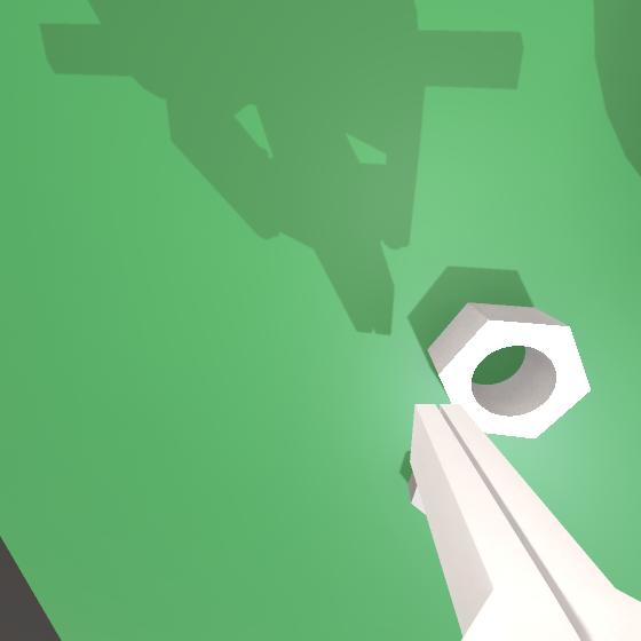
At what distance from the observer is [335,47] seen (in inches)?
3.80

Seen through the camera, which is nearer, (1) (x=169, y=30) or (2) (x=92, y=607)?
(1) (x=169, y=30)

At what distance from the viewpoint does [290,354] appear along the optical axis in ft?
0.426

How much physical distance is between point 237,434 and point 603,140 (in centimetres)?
16.6

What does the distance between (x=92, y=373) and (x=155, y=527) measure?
90 millimetres

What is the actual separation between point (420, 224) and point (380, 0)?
0.206 feet

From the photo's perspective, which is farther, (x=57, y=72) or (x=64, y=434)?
(x=64, y=434)

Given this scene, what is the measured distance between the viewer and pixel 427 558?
0.154 metres

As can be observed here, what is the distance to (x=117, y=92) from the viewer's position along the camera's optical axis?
108mm

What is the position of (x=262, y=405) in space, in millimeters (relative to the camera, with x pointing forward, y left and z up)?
(139, 25, -36)

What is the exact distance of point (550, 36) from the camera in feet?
0.294

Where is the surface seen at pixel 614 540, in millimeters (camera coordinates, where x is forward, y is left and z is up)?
(138, -124, -93)

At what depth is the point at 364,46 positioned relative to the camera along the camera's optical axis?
9.6 centimetres

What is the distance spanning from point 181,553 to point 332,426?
0.120 metres

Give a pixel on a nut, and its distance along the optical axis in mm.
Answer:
[524, 389], 111 mm

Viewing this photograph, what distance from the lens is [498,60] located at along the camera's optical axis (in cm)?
9.3

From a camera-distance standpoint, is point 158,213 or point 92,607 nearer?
point 158,213

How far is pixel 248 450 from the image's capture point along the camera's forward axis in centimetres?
14.8
